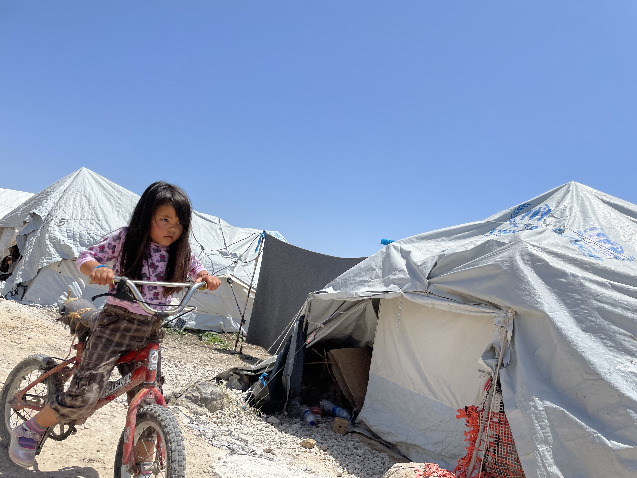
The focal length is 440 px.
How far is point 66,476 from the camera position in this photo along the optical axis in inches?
94.5

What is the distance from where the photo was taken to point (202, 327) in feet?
32.3

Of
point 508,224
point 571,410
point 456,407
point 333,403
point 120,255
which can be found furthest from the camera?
point 333,403

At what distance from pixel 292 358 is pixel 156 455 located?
3.06m

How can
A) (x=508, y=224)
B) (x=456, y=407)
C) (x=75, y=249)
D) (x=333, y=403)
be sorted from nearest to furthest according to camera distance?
(x=456, y=407) < (x=508, y=224) < (x=333, y=403) < (x=75, y=249)

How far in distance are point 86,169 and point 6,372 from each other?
7615 mm

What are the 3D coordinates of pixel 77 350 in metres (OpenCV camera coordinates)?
(-1.37, 0.63, 2.48)

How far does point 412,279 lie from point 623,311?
1.71 meters

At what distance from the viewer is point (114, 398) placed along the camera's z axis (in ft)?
7.14

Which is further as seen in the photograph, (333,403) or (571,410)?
(333,403)

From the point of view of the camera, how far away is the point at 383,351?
16.0 feet

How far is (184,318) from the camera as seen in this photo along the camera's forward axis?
9.61 m

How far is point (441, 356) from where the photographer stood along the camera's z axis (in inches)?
163

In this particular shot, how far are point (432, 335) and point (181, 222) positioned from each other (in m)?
2.89

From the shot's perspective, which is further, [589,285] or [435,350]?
[435,350]

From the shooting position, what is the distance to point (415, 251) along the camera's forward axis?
4832 mm

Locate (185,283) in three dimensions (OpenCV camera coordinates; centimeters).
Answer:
(-64, 21, 211)

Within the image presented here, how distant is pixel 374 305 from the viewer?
231 inches

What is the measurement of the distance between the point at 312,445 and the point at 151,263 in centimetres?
272

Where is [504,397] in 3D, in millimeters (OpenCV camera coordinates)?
(1355, 1157, 3201)

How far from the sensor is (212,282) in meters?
2.30

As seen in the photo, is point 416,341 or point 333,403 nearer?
point 416,341

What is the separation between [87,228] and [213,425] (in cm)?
699
